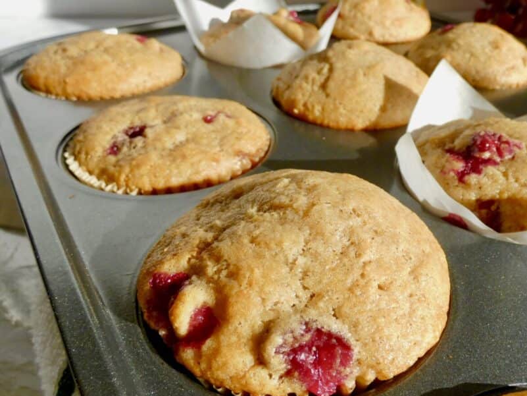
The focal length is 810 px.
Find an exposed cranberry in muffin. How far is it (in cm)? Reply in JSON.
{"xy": [481, 153], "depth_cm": 24.3}
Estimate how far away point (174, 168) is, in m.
0.248
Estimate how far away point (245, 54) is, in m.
0.327
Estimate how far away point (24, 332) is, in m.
0.253
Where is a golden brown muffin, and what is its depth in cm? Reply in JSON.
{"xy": [297, 286], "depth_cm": 19.2}
